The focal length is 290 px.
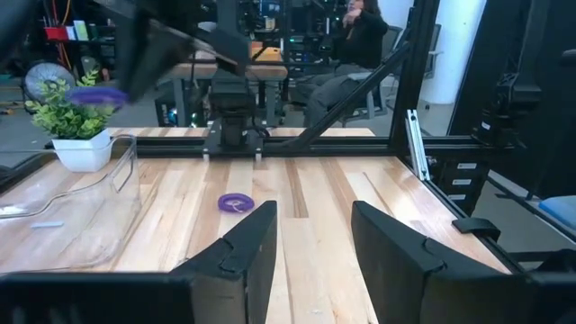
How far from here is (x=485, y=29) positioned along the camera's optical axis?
2615 millimetres

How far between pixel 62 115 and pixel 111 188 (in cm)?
25.2

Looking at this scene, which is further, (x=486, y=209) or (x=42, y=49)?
(x=42, y=49)

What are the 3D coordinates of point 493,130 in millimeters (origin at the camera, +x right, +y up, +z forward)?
(467, 78, 662)

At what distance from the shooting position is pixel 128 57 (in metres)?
0.27

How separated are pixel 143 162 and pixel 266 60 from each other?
152.5 cm

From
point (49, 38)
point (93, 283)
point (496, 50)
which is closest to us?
point (93, 283)

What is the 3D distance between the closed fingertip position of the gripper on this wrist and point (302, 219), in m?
0.34

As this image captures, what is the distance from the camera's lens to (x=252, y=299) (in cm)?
6.7

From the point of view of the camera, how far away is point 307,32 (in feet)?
8.94

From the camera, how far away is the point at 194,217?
43.2cm

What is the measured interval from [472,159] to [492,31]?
8.524ft

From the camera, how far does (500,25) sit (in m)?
2.46

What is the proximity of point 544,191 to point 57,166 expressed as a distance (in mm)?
2822

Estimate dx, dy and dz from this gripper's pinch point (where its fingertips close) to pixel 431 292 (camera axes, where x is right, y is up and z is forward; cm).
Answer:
(1.8, -0.7, -5.2)

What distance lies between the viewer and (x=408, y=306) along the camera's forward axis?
0.221ft

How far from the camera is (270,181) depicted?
1.766ft

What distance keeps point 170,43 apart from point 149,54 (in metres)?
0.02

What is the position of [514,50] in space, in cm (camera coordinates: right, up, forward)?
(44.5, 22.6, 57.2)

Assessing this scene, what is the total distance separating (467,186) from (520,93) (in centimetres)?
23.2

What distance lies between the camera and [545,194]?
2.12 m

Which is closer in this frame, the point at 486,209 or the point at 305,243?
the point at 305,243

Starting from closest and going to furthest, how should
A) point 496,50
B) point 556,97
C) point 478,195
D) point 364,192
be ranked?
point 364,192 → point 478,195 → point 556,97 → point 496,50

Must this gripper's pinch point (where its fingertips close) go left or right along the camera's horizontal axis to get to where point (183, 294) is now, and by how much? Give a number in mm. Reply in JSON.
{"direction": "left", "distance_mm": 23}

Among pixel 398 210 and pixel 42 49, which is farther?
pixel 42 49

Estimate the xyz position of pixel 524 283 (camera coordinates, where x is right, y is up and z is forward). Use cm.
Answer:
(3.1, -1.6, 3.8)

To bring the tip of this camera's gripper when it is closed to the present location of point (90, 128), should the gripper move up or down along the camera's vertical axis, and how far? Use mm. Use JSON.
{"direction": "up", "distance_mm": 82}
